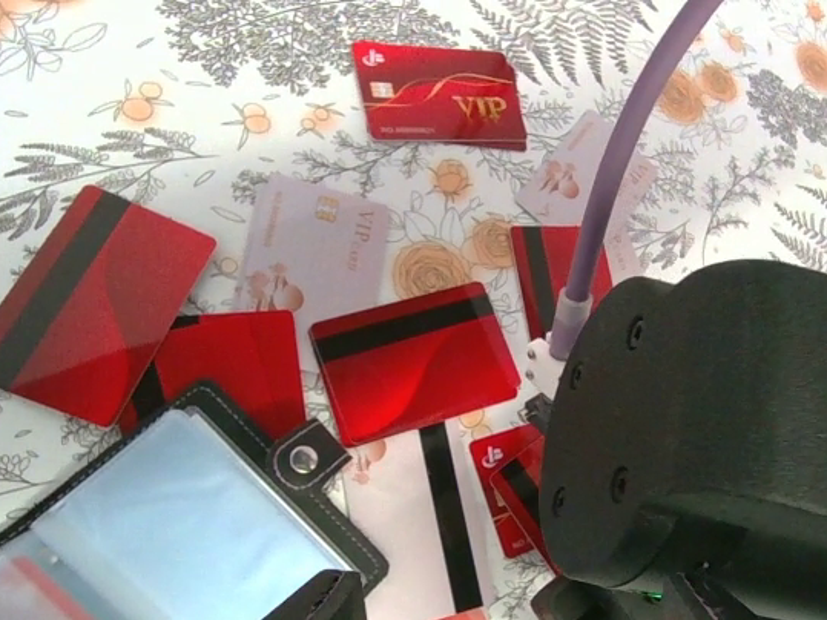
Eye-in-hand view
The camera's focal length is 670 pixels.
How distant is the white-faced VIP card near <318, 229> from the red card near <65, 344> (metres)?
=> Estimated: 0.107m.
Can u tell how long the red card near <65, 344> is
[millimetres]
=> Roughly 84mm.
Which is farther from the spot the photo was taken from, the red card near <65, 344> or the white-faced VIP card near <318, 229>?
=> The white-faced VIP card sits farther back.
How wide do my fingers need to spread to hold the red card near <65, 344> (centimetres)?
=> Best guess: 5.4cm.
